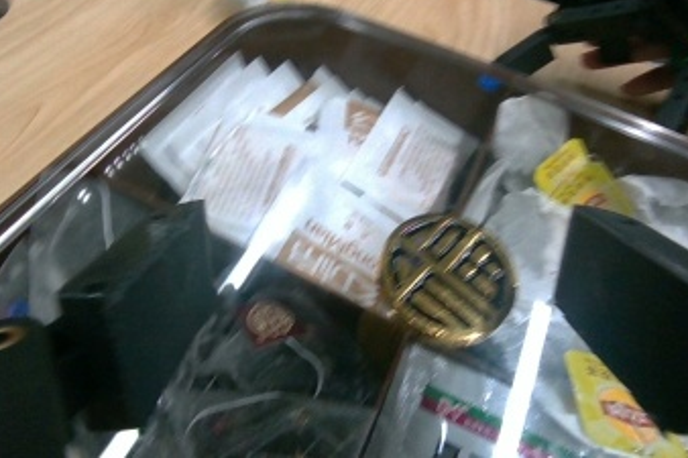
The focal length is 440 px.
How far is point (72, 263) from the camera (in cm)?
13.9
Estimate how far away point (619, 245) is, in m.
0.079
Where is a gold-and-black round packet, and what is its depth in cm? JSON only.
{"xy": [446, 277], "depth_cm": 10.2}
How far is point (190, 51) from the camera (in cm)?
18.5
